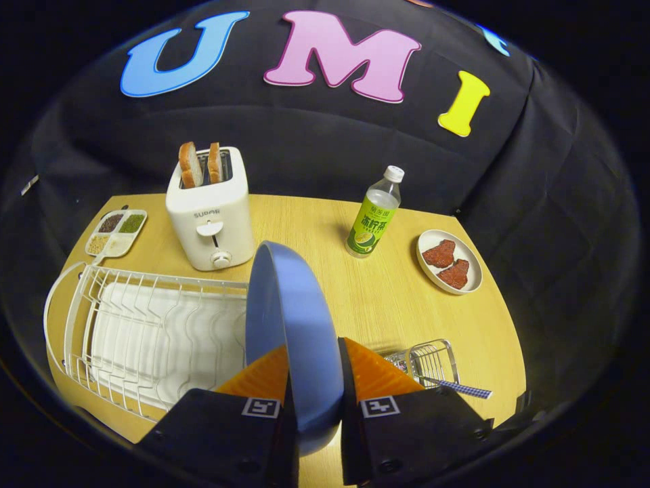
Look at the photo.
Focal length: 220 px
From the camera, how far is the wooden table at (384, 298)? 14.9 in
Distance from the wooden table at (384, 298) to the white toaster at (210, 217)? 12.6 in
Can you tell how far pixel (288, 171) is from the camera? 21.8 in
How far off is the white toaster at (210, 217) from whoever took this picture? 9.9 in
